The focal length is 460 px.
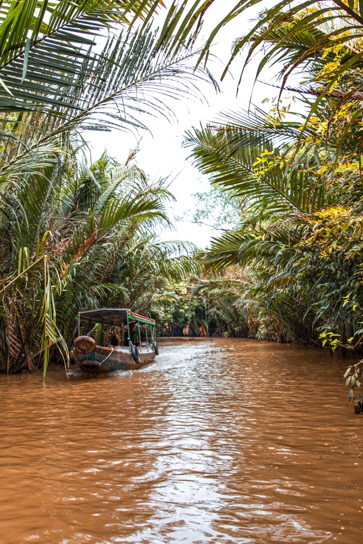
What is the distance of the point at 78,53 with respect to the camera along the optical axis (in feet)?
8.16

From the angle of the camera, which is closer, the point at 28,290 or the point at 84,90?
the point at 84,90

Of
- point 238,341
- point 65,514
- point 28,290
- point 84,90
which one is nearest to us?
point 65,514

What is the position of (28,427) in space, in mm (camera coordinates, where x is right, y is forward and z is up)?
(-1830, 5547, -1859)

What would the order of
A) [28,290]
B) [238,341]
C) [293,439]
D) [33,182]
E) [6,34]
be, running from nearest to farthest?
[6,34] → [293,439] → [33,182] → [28,290] → [238,341]

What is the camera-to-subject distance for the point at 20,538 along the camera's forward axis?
265cm

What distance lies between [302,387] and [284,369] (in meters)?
2.78

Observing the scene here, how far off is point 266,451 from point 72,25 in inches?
146

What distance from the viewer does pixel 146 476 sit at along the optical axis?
12.1ft

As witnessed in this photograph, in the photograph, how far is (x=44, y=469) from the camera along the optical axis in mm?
3895

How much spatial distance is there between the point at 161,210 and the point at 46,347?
804cm

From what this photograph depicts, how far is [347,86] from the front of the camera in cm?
441

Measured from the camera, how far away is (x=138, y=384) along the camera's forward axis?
941 centimetres

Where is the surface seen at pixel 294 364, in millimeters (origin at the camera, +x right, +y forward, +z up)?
(2795, 11469, -2300)

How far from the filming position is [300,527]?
2.71m

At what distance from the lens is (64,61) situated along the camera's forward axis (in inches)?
105

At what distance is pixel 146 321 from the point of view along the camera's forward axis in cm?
1438

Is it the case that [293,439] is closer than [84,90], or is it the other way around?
[84,90]

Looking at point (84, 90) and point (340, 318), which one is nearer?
point (84, 90)

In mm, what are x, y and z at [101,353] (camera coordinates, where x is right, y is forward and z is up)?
(-1875, 10828, -1917)

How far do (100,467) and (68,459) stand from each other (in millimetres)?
419

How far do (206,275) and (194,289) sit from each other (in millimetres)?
4386

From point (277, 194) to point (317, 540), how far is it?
509 cm
